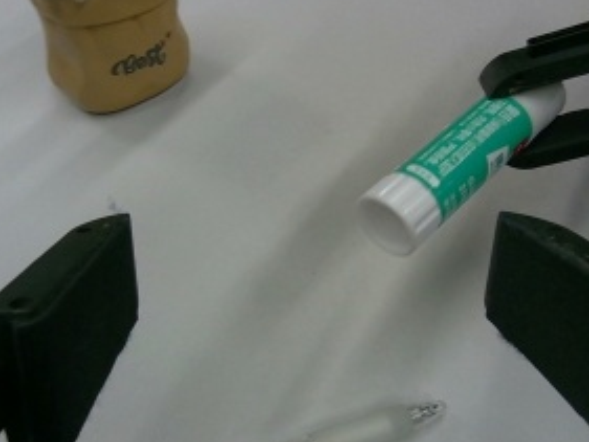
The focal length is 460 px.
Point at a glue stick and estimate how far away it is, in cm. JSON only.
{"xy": [420, 193], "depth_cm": 14.8}
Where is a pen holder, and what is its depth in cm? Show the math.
Position in the image: (118, 47)
Edges: (46, 47), (176, 13)
Apparent span = √((176 − 46)² + (47 − 13)²) = 134 px
Real span ≈ 7.3 cm
Distance = focal length × real span ÷ apparent span = 460 × 7.3 ÷ 134 = 25.1 cm
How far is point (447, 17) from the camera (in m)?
0.34
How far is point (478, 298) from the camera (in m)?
0.21
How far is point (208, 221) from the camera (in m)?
0.23
